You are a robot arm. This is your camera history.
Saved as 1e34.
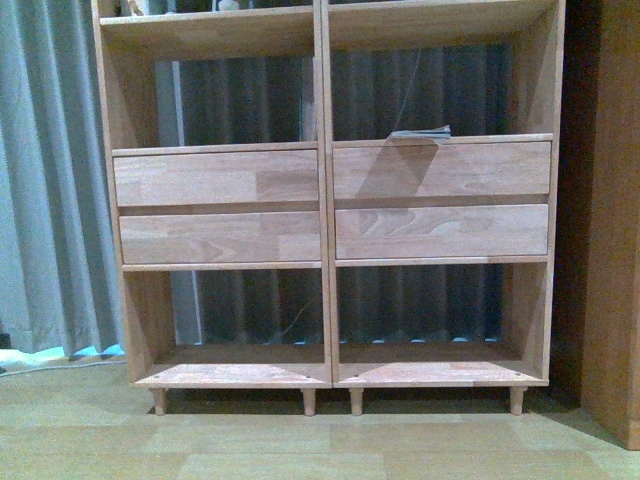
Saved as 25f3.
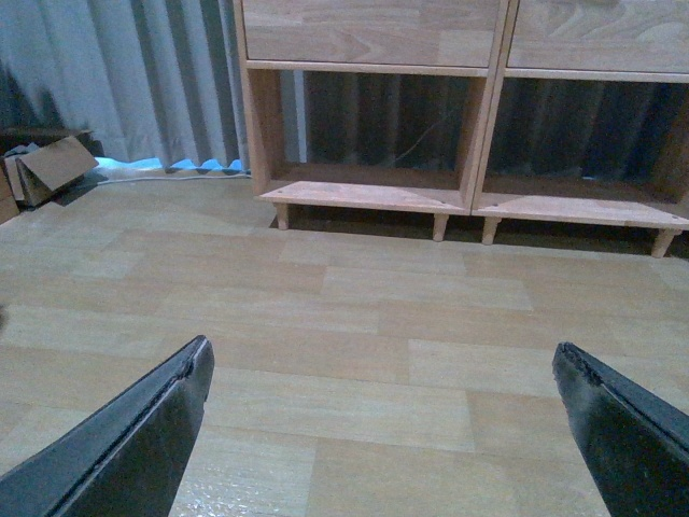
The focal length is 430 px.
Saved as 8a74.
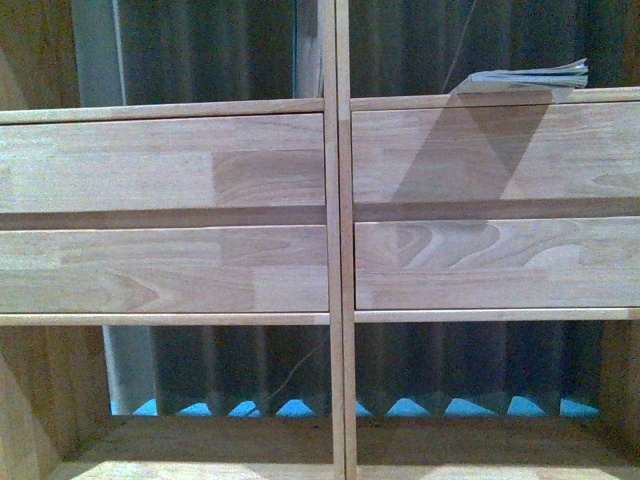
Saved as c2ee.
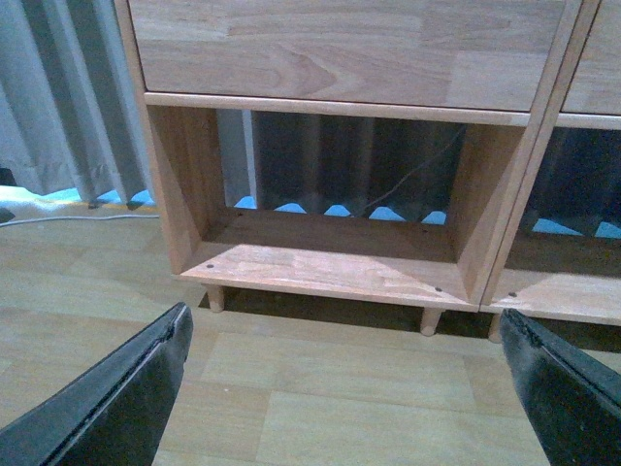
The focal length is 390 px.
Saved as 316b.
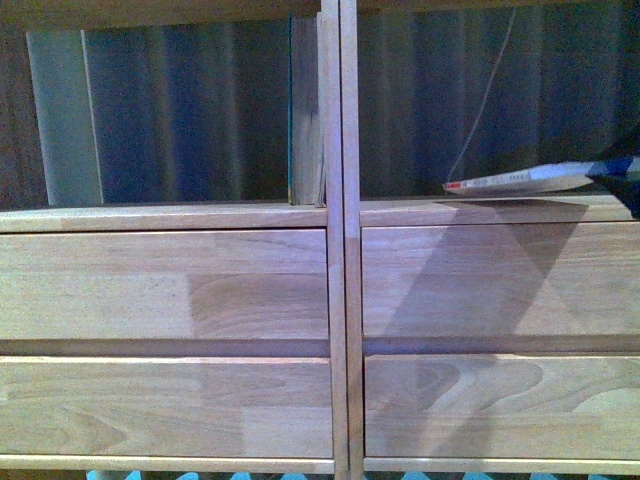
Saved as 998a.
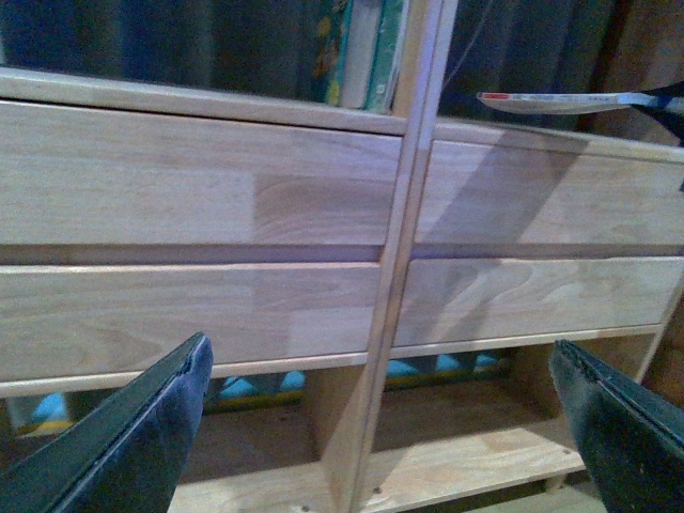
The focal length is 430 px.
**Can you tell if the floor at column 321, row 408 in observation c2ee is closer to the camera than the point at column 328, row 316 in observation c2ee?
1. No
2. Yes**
2

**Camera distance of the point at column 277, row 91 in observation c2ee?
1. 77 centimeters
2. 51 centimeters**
2

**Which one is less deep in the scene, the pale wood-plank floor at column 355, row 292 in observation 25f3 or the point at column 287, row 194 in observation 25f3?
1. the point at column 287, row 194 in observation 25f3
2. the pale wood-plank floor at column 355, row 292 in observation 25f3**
2

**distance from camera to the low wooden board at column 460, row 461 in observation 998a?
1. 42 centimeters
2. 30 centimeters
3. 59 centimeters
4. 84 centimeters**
4

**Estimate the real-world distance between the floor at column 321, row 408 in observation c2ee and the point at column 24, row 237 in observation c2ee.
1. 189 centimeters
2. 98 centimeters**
2

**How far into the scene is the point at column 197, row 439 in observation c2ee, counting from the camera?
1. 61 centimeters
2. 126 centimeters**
1

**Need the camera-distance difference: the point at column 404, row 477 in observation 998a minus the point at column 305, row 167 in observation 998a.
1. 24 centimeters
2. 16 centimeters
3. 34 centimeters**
3

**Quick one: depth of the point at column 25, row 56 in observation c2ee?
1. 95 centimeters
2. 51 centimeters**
1

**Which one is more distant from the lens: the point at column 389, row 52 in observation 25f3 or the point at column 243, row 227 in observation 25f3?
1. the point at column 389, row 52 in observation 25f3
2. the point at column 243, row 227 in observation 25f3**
2

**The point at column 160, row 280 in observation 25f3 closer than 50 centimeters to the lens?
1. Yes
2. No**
2

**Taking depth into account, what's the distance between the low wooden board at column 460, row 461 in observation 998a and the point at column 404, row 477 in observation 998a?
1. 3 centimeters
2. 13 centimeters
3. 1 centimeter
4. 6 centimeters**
2

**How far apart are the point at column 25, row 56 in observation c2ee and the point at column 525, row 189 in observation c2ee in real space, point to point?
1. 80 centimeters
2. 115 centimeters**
2

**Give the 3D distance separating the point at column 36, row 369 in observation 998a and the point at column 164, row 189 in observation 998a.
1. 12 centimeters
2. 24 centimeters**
2

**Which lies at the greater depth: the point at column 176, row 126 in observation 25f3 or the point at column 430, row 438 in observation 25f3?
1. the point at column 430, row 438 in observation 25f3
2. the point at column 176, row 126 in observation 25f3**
2

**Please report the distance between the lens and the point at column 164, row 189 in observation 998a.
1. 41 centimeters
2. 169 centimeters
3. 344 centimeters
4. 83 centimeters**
1

